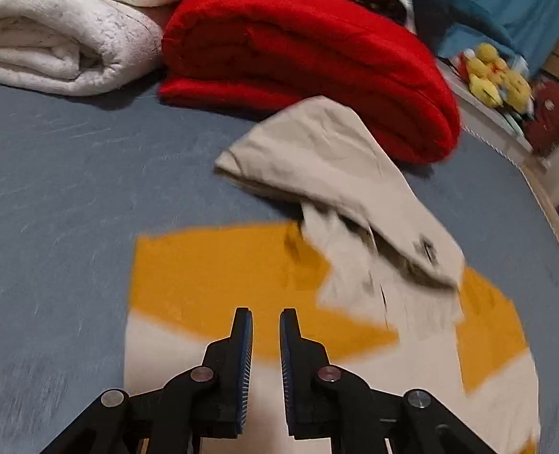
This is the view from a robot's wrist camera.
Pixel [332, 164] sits 39 cm from the camera.
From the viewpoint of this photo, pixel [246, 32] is 35 cm away.
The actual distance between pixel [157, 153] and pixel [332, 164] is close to 24 cm.
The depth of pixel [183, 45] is 37 cm.
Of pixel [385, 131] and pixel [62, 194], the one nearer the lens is pixel [62, 194].
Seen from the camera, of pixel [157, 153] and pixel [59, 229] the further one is pixel [157, 153].
